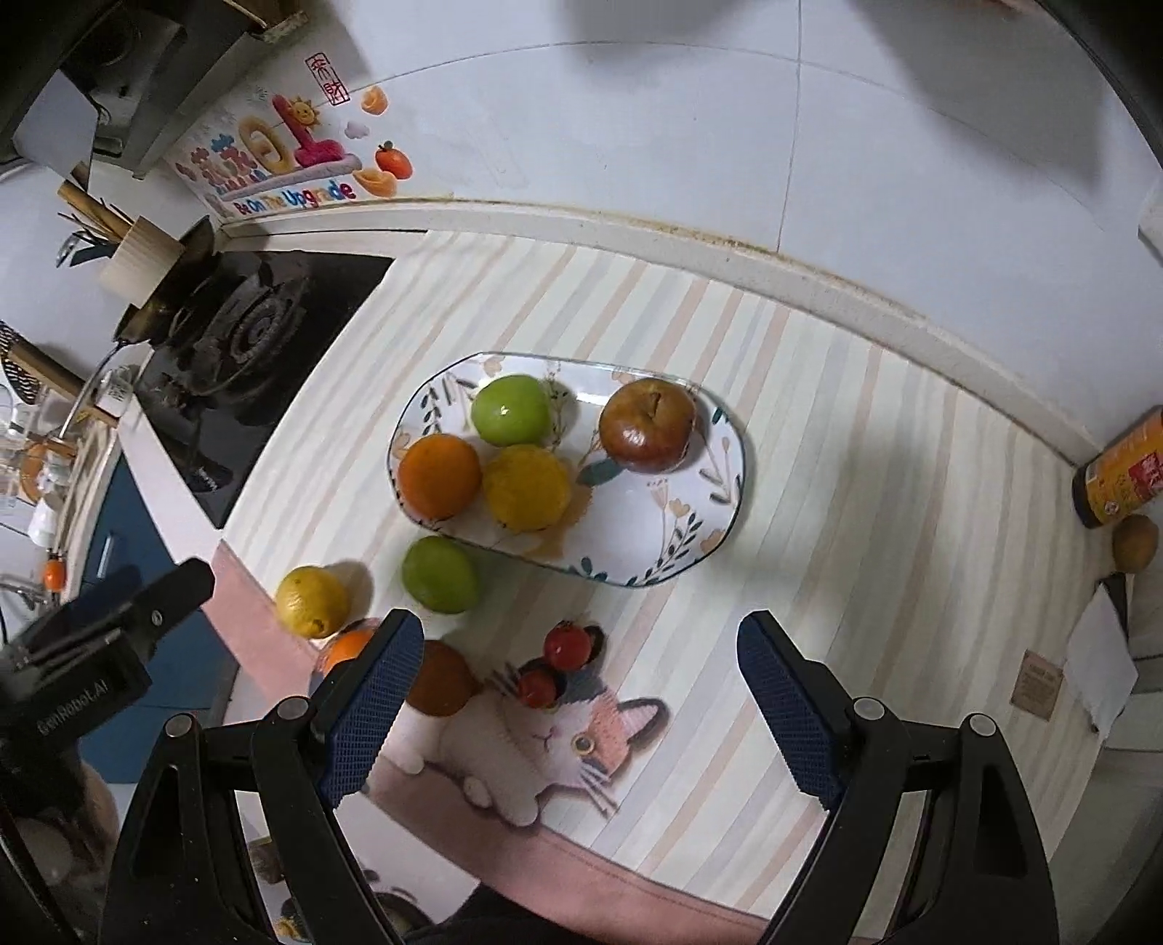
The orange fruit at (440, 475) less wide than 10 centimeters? Yes
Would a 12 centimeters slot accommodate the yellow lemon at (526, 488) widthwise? Yes
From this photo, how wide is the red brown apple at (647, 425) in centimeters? 5.7 centimeters
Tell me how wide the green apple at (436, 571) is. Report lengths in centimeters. 5.8 centimeters
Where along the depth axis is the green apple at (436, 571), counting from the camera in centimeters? 28.6 centimeters
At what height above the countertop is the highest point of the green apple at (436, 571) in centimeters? 5.0 centimeters
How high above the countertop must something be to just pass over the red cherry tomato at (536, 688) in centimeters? 1.6 centimeters
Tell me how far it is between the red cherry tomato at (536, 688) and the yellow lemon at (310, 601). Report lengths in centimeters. 18.2 centimeters
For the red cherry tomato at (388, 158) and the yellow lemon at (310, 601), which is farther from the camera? The red cherry tomato
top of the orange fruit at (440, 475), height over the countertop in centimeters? 5.8 centimeters
